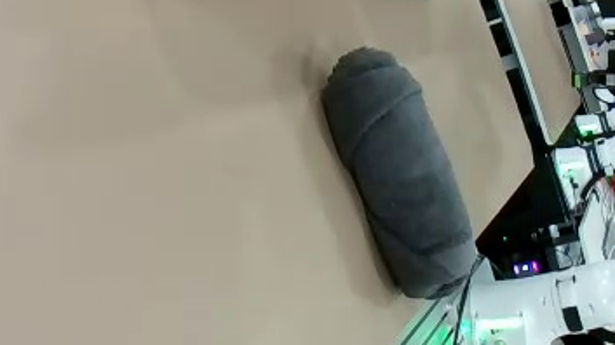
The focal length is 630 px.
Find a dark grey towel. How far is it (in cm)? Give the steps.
Location: (382, 131)
Edges: (358, 189), (445, 155)
Apparent span = sqrt((445 - 358)^2 + (189 - 155)^2) = 93 px
Physical span ≈ 7.6 cm
Depth = focal length * physical span / apparent span = 630 * 7.6 / 93 = 51.5 cm
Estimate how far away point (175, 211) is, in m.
0.34
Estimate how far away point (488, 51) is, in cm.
106.1
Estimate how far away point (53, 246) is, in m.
0.27
